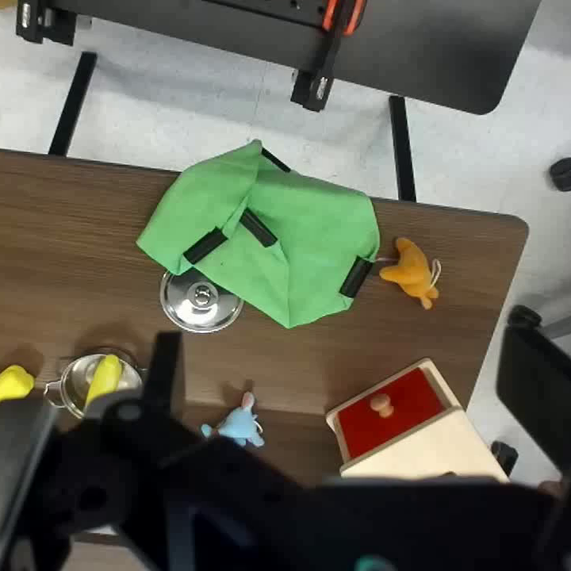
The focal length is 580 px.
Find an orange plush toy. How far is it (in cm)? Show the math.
Pixel: (411, 272)
Endpoints: (402, 290), (426, 256)
Span in the image = sqrt((426 - 402)^2 + (290 - 256)^2) = 42 px
Physical span: about 4.4 cm
Depth = focal length * physical span / span in the image = 580 * 4.4 / 42 = 60.8 cm
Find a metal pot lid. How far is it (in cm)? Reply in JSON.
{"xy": [201, 307], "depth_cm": 66.8}
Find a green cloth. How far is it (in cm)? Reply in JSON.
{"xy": [310, 247], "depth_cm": 60.7}
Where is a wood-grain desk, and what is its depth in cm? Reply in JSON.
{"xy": [55, 253], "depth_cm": 64.9}
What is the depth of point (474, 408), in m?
1.568
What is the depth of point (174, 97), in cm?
124.2
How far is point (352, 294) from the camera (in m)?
0.634
